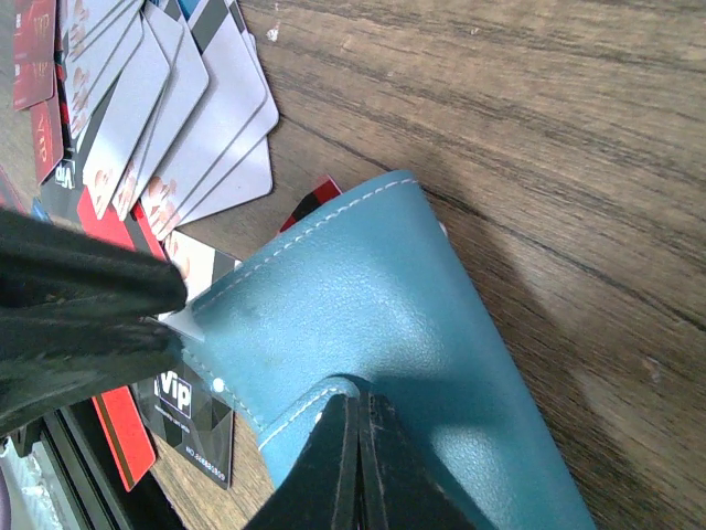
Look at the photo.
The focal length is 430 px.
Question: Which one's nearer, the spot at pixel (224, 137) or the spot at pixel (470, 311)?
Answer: The spot at pixel (470, 311) is closest.

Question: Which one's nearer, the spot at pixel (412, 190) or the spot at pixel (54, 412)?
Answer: The spot at pixel (412, 190) is closest.

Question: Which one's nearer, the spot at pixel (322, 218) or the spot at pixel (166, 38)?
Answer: The spot at pixel (322, 218) is closest.

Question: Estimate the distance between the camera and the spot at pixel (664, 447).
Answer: 77 mm, roughly.

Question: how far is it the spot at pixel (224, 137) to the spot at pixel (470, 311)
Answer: Around 108 mm, point to point.

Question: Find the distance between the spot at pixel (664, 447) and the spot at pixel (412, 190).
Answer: The distance is about 68 mm.

